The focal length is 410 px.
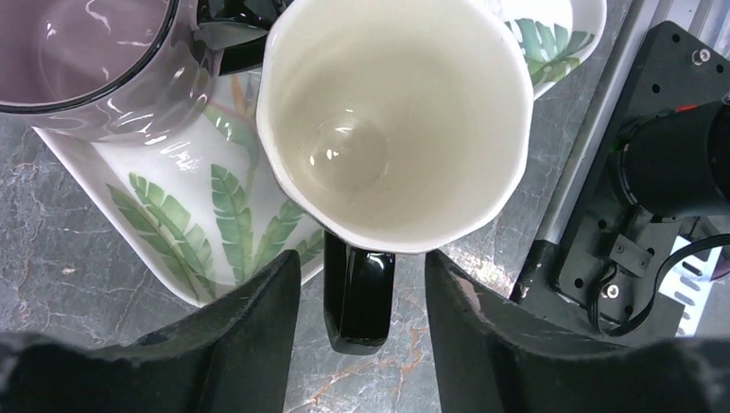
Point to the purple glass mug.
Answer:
(63, 46)

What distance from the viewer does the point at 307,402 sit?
0.720 feet

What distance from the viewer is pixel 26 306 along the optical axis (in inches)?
7.71

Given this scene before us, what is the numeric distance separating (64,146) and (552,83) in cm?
26.1

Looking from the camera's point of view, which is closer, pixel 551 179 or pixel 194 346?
pixel 194 346

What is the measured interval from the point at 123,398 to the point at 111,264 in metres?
0.19

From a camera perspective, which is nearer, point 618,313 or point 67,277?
point 67,277

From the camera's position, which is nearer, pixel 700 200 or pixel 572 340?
pixel 572 340

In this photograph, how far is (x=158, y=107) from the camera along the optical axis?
6.16 inches

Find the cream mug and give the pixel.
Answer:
[399,112]

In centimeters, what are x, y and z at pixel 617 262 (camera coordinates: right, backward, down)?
(15.2, -24.3, 3.4)

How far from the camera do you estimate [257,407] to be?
0.284 feet

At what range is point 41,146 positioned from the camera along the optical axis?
0.20 metres

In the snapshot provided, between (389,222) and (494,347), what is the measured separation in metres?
0.07

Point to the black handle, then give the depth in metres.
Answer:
[358,297], 0.133 metres

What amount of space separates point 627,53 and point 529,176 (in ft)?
0.37

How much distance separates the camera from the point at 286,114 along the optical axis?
0.12 metres

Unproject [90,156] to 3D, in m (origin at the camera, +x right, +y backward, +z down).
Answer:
(-0.133, -0.197, -0.024)

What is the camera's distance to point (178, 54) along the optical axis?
14.1 cm

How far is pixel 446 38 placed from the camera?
124 millimetres
